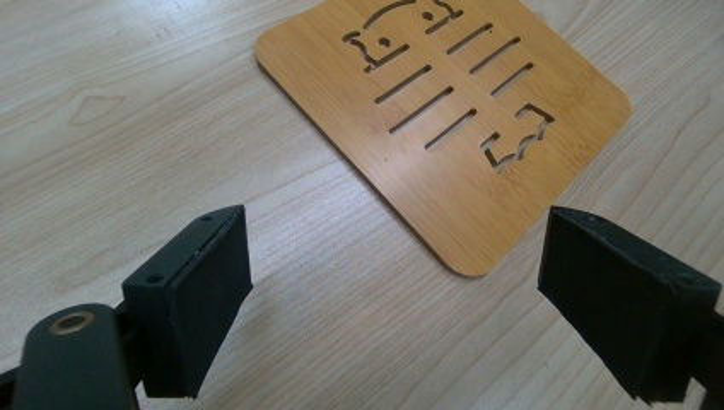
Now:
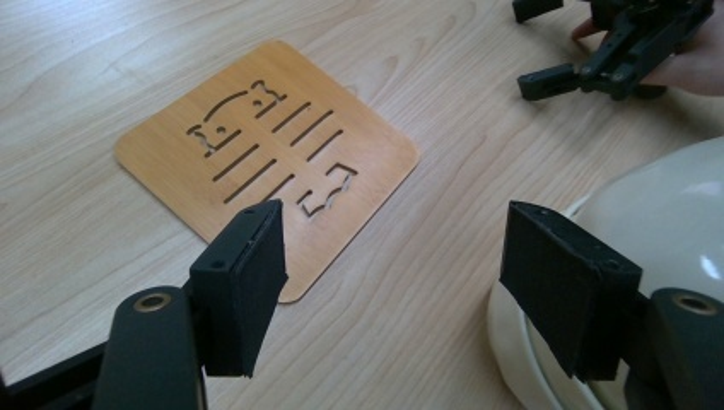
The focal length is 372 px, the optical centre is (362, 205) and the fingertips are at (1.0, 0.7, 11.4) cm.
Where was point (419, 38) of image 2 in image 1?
out of view
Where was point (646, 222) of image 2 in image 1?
out of view
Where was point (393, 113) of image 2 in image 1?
[591, 53]
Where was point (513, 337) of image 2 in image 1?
out of view
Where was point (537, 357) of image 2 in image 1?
out of view
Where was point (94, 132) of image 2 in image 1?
[232, 24]
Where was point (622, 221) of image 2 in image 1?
out of view
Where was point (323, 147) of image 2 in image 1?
[510, 81]
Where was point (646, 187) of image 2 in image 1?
out of view
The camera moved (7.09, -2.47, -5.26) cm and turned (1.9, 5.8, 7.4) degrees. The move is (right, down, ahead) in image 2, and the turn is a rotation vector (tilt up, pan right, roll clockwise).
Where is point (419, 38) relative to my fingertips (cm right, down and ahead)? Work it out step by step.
Match in image 1: out of view, so can't triangulate
Estimated depth ≈ 30.8 cm
Right of the camera = (x - centre x) × depth / focal length = (419 - 362) × 30.8 / 372 = 4.7 cm
Down from the camera = (y - centre y) × depth / focal length = (38 - 205) × 30.8 / 372 = -13.8 cm
From the fingertips = (right, down, depth) - fingertips = (4.7, -13.8, 30.8) - (1.0, 0.7, 11.4) = (3.7, -14.5, 19.4) cm
Would the fingertips close on that exact spot? no
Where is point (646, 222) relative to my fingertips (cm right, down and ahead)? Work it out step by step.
Match in image 1: out of view, so can't triangulate
Estimated depth ≈ 11.9 cm
Right of the camera = (x - centre x) × depth / focal length = (646 - 362) × 11.9 / 372 = 9.1 cm
Down from the camera = (y - centre y) × depth / focal length = (222 - 205) × 11.9 / 372 = 0.5 cm
From the fingertips = (right, down, depth) - fingertips = (9.1, 0.5, 11.9) - (1.0, 0.7, 11.4) = (8.1, -0.2, 0.5) cm
Would the fingertips close on that exact spot? no
